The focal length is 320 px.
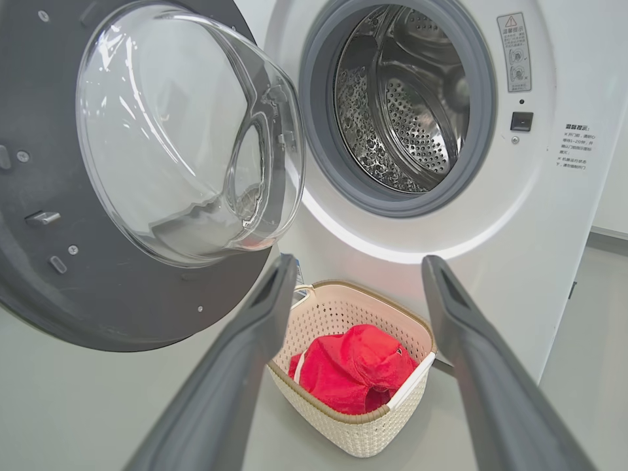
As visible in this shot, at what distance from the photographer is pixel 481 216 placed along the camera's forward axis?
365 mm

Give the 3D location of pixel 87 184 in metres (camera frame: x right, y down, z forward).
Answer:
(-0.157, -0.035, 0.240)

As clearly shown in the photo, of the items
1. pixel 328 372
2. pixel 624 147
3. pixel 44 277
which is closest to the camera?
pixel 44 277

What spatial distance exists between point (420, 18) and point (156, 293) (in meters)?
0.351

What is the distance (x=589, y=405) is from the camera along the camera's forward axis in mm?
403

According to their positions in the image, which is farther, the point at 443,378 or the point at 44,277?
the point at 443,378

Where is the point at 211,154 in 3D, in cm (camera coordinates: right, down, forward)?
(-8.9, -7.1, 29.8)

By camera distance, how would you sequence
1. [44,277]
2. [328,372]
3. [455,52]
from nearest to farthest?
1. [44,277]
2. [455,52]
3. [328,372]

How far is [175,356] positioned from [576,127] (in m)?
0.720

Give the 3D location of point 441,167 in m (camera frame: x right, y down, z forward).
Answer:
(0.152, -0.082, 0.379)

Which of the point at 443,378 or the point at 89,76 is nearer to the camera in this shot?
the point at 89,76

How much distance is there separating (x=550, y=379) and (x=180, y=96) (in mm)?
614

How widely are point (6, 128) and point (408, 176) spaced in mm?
374

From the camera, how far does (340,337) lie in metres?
0.481

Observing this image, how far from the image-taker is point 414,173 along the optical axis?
412mm

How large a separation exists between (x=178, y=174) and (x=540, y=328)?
426mm

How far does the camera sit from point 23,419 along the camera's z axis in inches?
21.72

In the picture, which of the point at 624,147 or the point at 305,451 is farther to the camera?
the point at 624,147

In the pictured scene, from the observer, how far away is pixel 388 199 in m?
0.445

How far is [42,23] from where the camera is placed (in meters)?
0.210

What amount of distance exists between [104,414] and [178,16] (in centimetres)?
59.8

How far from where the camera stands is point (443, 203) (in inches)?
15.52

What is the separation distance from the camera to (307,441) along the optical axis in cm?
44.0
